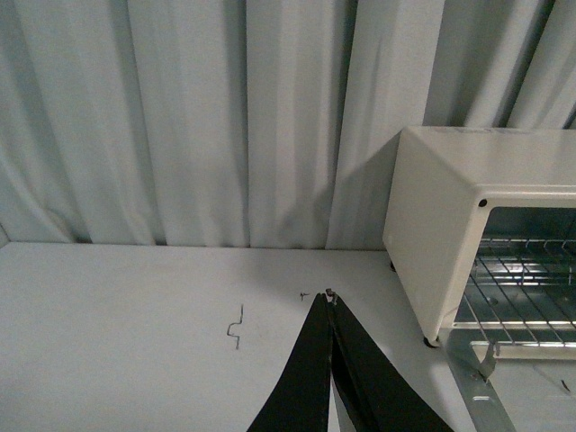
Ranking the surface at column 108, row 341 and the surface at column 319, row 324 by depth, the farther comes out as the surface at column 108, row 341.
Taking depth into account, the surface at column 319, row 324 and the surface at column 108, row 341 are 39.4 centimetres apart.
The surface at column 256, row 94 appears at a camera distance of 42.2 centimetres.
The camera is separated from the surface at column 207, row 389 by 35.0 centimetres.
The surface at column 454, row 206 has a depth from the camera of 31.9 centimetres.
Going straight from the surface at column 256, row 94 to the surface at column 354, row 124 covers 12.3 centimetres.
The surface at column 550, row 312 lies at roughly 38.4 centimetres from the camera.
